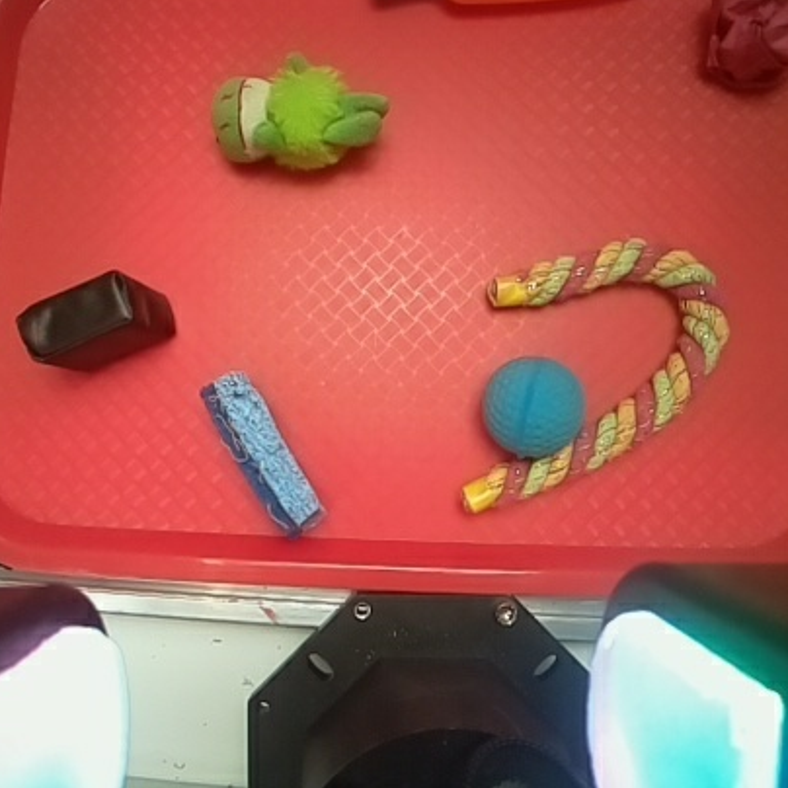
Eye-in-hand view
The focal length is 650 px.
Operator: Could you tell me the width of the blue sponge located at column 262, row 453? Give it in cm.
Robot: I'd say 2.1 centimetres.
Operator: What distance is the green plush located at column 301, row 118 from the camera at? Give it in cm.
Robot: Its depth is about 26.8 centimetres.
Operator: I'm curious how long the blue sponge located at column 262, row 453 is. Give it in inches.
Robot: I make the blue sponge located at column 262, row 453 about 2.8 inches.
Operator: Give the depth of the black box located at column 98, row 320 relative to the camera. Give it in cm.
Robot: It's 25.5 centimetres away.
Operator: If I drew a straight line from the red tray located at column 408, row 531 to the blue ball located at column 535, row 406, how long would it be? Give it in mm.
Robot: Roughly 79 millimetres.
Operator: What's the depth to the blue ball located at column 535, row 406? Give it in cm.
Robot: I'd estimate 26.1 centimetres.
